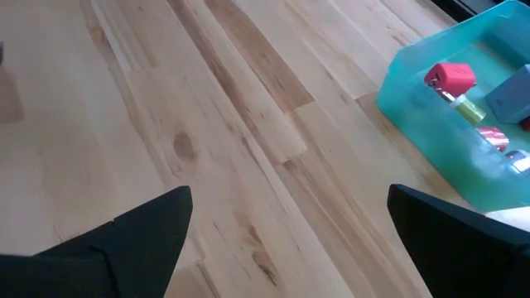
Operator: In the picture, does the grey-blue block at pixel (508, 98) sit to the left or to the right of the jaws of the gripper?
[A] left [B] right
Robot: B
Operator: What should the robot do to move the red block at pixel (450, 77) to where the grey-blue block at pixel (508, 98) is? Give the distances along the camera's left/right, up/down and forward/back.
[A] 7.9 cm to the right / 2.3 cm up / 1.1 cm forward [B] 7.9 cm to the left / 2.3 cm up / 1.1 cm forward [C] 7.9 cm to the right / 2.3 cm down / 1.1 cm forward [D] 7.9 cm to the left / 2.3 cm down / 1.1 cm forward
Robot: C
